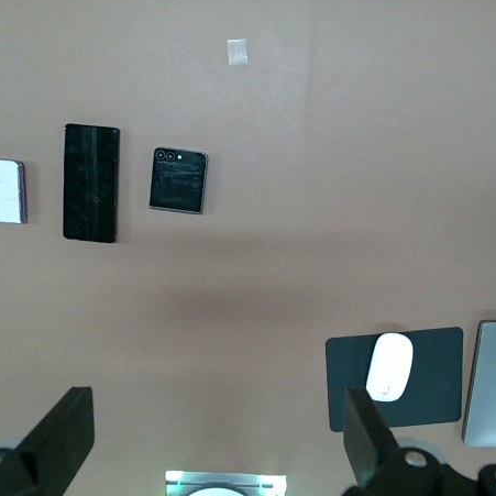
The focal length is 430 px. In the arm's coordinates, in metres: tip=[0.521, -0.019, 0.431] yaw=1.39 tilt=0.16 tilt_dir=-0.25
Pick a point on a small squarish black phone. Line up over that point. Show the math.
Small squarish black phone: at (178, 182)
Where the gripper would land: (242, 202)
Offset right in the image ≈ -0.087 m
Offset up in the image ≈ 0.031 m
Image right, in the arm's axes = (cos(yaw), sin(yaw)) = (cos(1.39), sin(1.39)) = (0.180, 0.984)
Image up, in the arm's axes = (-sin(yaw), cos(yaw)) = (-0.984, 0.180)
Move = offset right · image right + offset up · image up = -0.087 · (0.180, 0.984) + 0.031 · (-0.984, 0.180) = (-0.046, -0.080) m
Goal = tip + move = (0.521, -0.019) + (-0.046, -0.080) = (0.475, -0.099) m
Distance to move = √((-0.046)² + (-0.080)²) = 0.092 m
Lined up before moving (within 0.02 m)? 0.092 ≥ 0.02, so no
